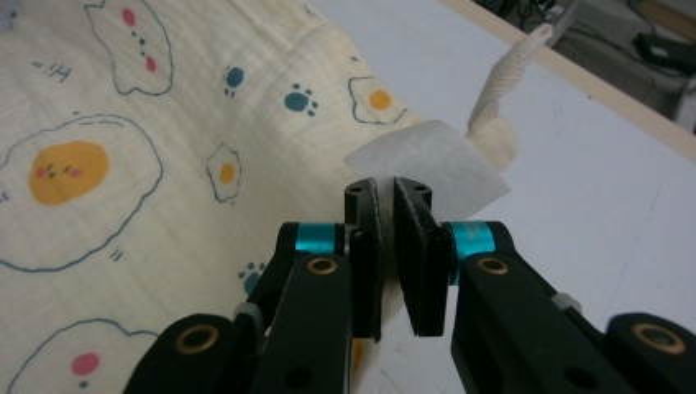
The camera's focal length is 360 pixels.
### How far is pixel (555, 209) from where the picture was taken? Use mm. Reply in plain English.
208 millimetres, roughly.

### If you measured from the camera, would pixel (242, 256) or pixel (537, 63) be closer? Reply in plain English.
Pixel (242, 256) is in front.

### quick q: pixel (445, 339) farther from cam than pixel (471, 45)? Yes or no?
No.

